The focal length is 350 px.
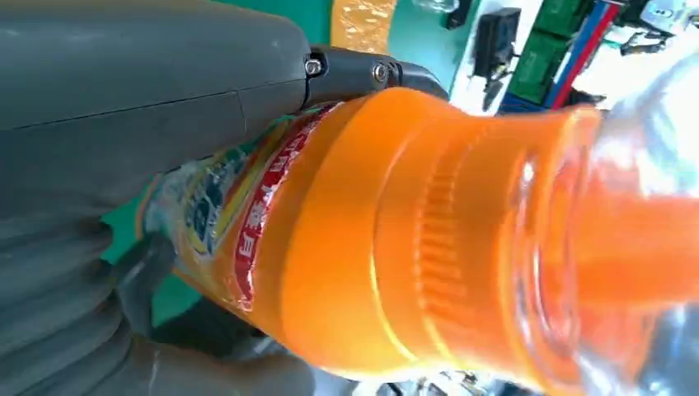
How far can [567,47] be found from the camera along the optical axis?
2210mm
